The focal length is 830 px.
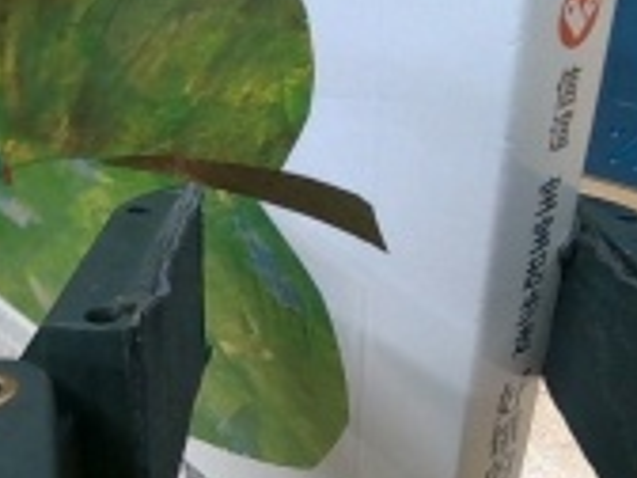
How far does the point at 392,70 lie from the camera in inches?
3.03

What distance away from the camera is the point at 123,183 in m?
0.121

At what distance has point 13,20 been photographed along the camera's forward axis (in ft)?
0.418

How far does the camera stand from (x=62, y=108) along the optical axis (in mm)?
127

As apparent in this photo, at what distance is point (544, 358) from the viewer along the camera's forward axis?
9.6 centimetres

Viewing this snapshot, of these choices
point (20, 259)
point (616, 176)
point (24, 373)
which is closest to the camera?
point (24, 373)

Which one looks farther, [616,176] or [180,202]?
[616,176]

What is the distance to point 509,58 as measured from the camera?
6.9 cm

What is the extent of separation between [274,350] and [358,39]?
0.044 metres

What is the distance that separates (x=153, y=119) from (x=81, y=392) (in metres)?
0.045

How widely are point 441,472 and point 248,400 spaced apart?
3.4 cm

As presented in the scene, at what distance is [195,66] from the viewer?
0.095 metres

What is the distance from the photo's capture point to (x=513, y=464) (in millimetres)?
100

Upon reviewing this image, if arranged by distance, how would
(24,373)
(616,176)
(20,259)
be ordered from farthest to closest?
(616,176) > (20,259) > (24,373)

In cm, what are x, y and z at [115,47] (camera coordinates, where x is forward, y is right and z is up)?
(10.4, -2.6, 2.4)

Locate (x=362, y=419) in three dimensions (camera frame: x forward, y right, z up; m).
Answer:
(0.098, 0.005, -0.021)

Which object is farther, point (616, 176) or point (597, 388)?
point (616, 176)

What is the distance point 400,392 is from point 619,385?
24mm

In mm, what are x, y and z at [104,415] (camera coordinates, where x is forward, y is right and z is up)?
(69, -18, -15)

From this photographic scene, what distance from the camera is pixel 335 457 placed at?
0.341 feet

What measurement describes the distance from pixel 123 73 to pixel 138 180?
16 mm

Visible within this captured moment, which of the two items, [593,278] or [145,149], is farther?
[145,149]
